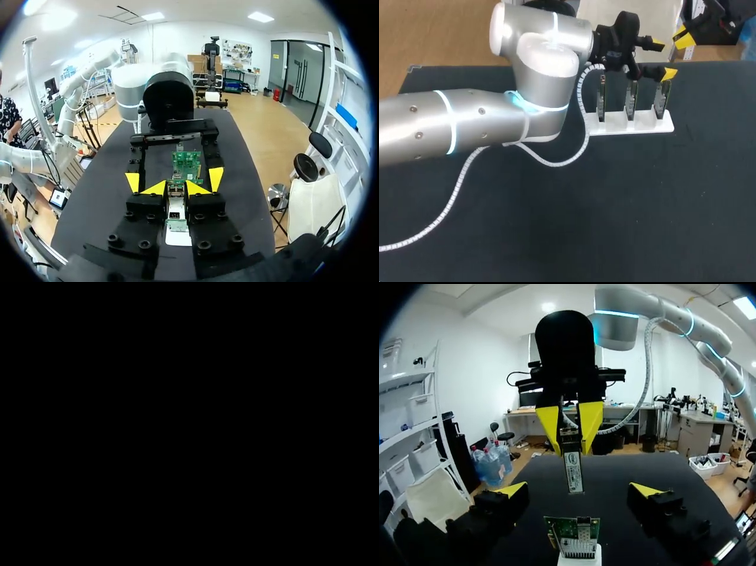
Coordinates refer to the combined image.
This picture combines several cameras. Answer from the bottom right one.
1. What is the true 3D distance from the network card at (572,535) to the spot at pixel (671,368), in cm? Roughly is fine. Write numbers in words.
three hundred twenty-three centimetres
2. Give the depth of the network card at (572,535) relative to the camera. Report lengths in cm. Roughly is fine. Write numbers in words.
fourteen centimetres
3. Along the viewing direction, how far away is the spot at pixel (522,444), in cm? Roughly is fine. Write numbers in words.
two hundred ninety centimetres
4. Which is closer to the camera if you compare the spot at pixel (491,475) and the spot at pixel (494,401)?
the spot at pixel (491,475)
5. Is the spot at pixel (611,423) out past 300 centimetres from the camera? Yes or no?
no
6. Estimate the distance that separates the spot at pixel (491,475) and the spot at pixel (599,350). Report lengths in cm. Roughly is fine. Write numbers in words.
two hundred ninety centimetres
